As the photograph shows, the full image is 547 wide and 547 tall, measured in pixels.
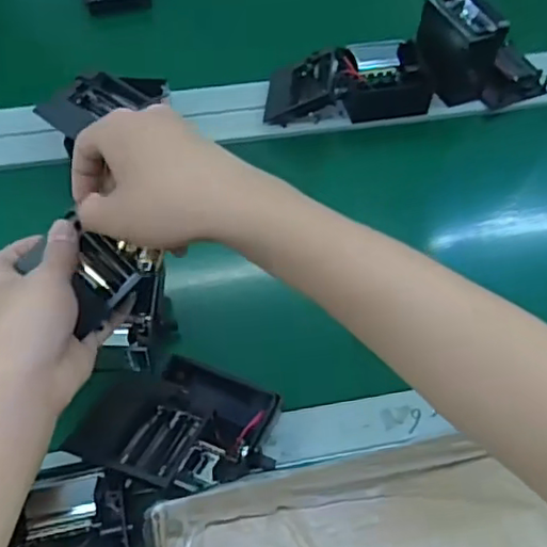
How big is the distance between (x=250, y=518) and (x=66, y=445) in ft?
0.445

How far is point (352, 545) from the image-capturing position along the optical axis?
1.462 feet

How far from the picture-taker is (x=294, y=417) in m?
0.504

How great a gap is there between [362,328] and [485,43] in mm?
429

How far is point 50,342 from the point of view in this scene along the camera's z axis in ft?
1.266

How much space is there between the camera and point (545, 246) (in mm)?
1163

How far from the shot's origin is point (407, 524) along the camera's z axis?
17.97 inches

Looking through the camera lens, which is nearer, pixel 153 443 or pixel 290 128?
pixel 153 443

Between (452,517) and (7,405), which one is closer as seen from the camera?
(7,405)

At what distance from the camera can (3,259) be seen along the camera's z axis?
1.537 ft

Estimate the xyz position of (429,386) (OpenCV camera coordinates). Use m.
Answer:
(0.085, 0.062, 0.360)

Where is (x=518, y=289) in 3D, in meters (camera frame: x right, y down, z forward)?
(0.448, 0.031, 1.215)

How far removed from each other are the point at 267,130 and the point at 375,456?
0.385 meters

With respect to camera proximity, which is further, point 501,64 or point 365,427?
point 501,64

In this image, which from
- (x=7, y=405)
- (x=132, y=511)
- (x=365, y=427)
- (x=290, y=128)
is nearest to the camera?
(x=7, y=405)

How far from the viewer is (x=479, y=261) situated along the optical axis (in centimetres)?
123.4

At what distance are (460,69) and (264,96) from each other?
0.202m

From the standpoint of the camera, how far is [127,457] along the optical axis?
426mm

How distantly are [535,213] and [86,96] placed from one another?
2.660ft

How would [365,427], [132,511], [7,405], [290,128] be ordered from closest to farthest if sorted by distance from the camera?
[7,405] < [132,511] < [365,427] < [290,128]

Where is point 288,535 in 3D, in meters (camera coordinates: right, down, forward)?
(0.010, 0.181, 0.447)

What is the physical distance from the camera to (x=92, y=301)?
1.470ft

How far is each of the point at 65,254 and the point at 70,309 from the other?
0.043m
